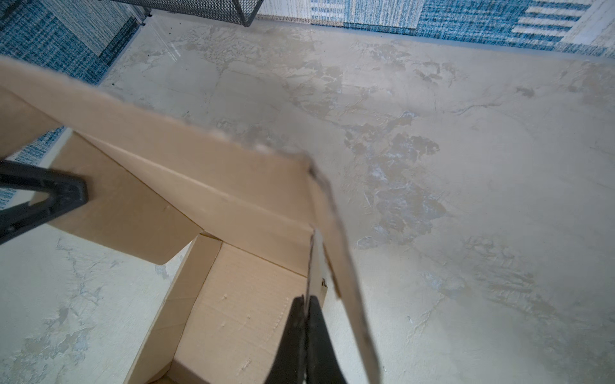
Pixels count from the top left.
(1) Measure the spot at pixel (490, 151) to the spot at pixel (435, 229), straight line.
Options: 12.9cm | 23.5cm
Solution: 12.9cm
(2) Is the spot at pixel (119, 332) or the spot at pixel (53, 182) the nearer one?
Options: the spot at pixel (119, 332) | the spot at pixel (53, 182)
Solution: the spot at pixel (53, 182)
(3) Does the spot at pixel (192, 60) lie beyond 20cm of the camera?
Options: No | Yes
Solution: Yes
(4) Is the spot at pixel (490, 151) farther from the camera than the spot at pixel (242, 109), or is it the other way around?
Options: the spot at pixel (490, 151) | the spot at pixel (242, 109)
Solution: the spot at pixel (242, 109)
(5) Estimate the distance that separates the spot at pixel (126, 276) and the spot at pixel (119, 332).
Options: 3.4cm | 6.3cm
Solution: 6.3cm
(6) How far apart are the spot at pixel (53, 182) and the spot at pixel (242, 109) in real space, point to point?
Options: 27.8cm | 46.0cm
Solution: 27.8cm
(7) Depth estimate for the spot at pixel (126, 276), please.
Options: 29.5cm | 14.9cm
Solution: 29.5cm
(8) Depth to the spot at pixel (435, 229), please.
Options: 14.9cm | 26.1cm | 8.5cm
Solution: 26.1cm
